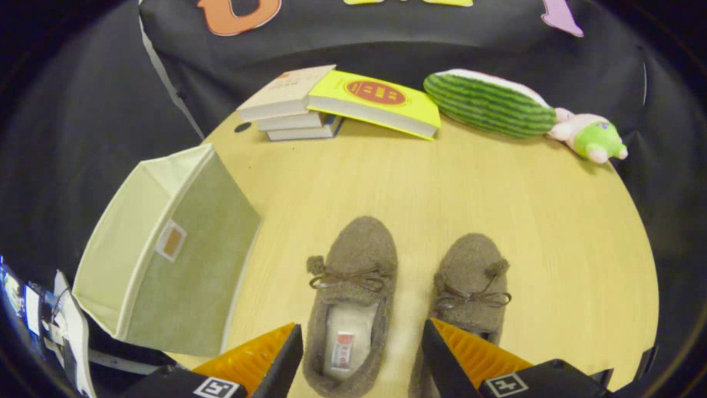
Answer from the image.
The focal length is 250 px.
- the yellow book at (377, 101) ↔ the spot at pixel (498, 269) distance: 43 centimetres
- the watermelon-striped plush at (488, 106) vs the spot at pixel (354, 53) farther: the spot at pixel (354, 53)
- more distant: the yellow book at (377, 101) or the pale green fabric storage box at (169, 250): the yellow book
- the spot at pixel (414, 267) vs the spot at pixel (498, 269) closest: the spot at pixel (498, 269)
